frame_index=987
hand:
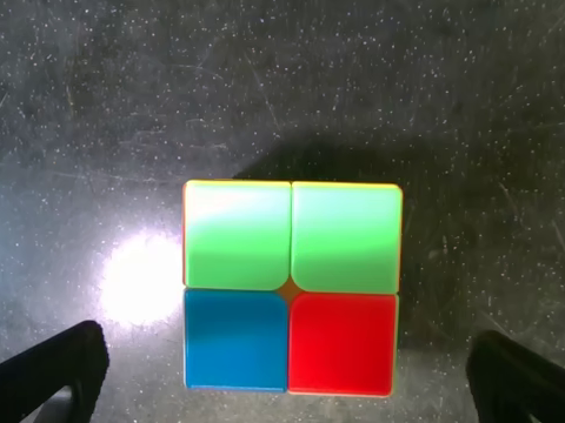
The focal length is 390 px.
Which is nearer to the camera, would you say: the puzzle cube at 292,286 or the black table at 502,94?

puzzle cube

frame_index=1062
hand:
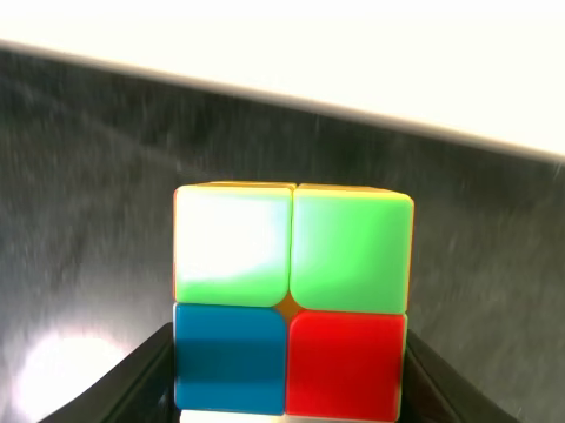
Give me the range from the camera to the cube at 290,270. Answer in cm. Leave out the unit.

8.1

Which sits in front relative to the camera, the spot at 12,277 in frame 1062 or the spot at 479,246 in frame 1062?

spot at 12,277 in frame 1062

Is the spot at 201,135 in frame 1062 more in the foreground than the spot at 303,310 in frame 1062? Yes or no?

No.

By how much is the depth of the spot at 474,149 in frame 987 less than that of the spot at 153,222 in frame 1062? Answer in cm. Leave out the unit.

11.0

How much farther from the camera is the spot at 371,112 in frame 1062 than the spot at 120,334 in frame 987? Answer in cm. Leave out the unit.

3.2

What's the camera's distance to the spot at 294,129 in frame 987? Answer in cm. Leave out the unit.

13.8

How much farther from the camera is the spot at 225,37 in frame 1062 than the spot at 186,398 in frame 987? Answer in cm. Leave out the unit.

2.6

